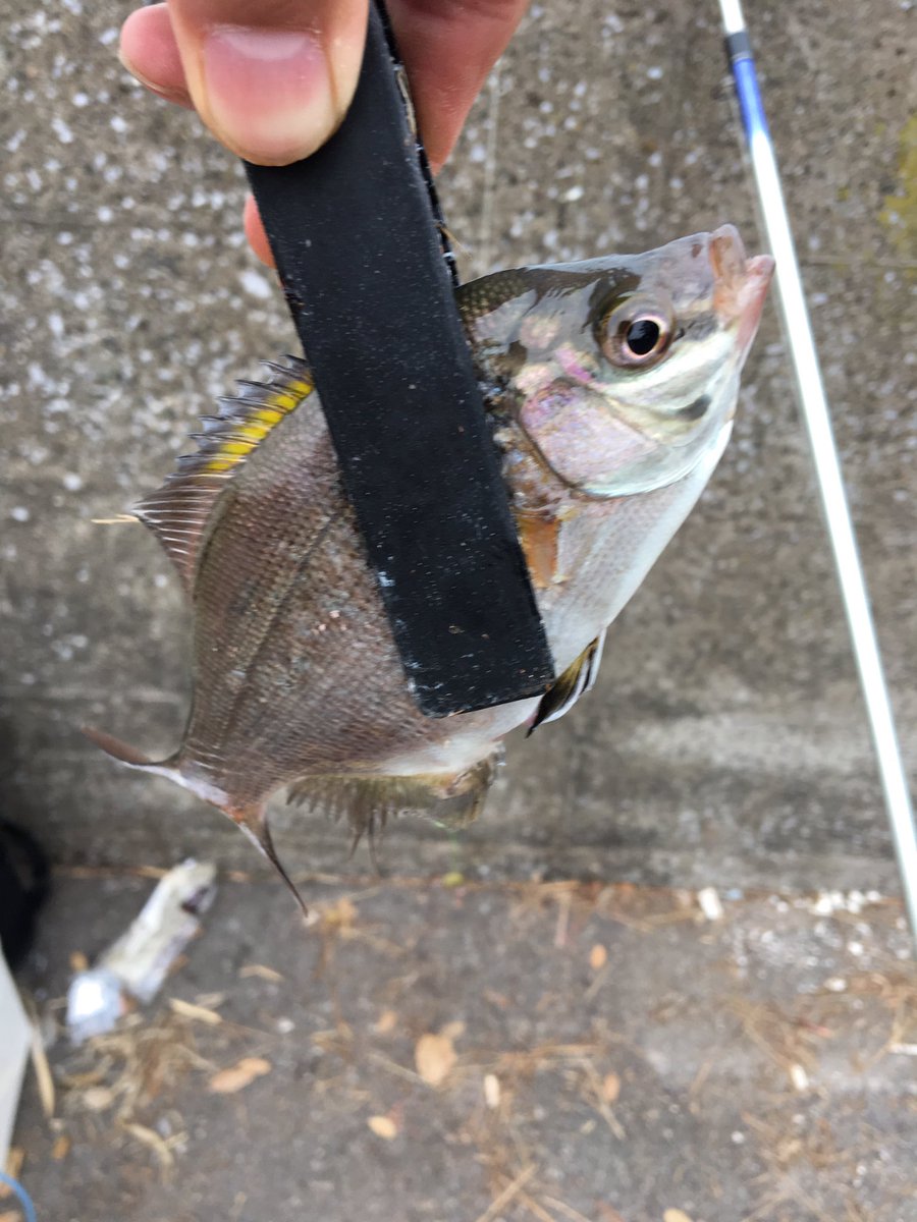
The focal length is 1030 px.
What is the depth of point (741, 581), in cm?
32.8
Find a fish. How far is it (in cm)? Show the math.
Location: (576, 508)
Edges: (151, 772), (766, 259)
Apparent size = sqrt((766 - 151)^2 + (772 - 259)^2) = 801 px
Actual size: about 13.4 cm
Distance from the camera = focal length * actual size / apparent size = 1030 * 13.4 / 801 = 17.2 cm
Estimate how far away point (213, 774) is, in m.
0.198
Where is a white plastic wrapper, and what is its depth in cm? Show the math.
Location: (141, 951)
Edges: (72, 1039), (212, 866)
Apparent size = sqrt((212 - 72)^2 + (1039 - 866)^2) = 223 px
Actual size: about 8.4 cm
Distance from the camera = focal length * actual size / apparent size = 1030 * 8.4 / 223 = 38.8 cm
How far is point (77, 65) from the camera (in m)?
0.253
